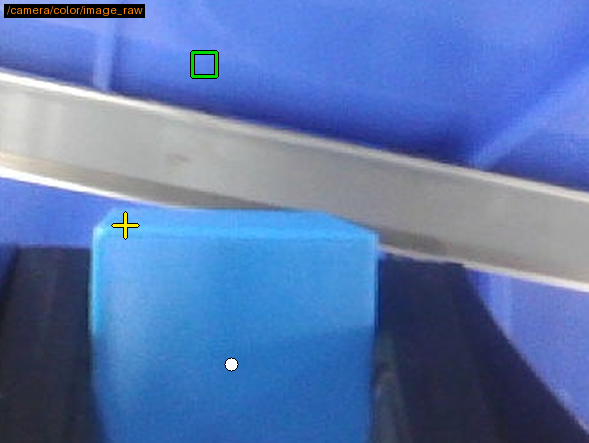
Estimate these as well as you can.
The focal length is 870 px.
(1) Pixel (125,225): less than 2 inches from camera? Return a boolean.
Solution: False
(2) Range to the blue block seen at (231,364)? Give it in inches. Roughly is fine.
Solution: 4 inches.
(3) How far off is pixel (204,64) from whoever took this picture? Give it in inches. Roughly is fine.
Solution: 11 inches.
